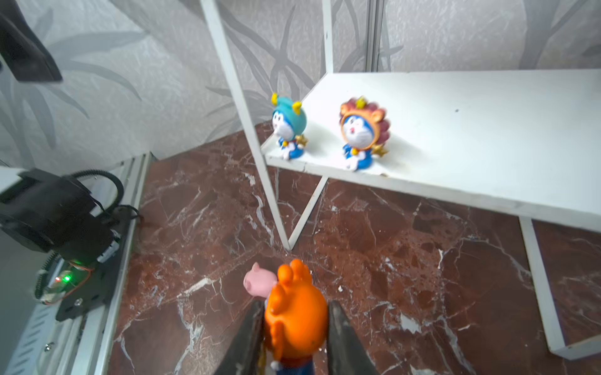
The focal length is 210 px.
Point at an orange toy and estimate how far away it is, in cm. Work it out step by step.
Position in the image: (297, 306)
Edge pixels: (264, 313), (327, 313)
Span in pixels = 327 - 264 = 63 px
Physical span: about 2.4 cm
Depth = focal length * physical span / span in pixels = 210 * 2.4 / 63 = 8.0 cm
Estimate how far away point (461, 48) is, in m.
0.456
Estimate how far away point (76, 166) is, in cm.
56.9
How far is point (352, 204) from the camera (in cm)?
35.3
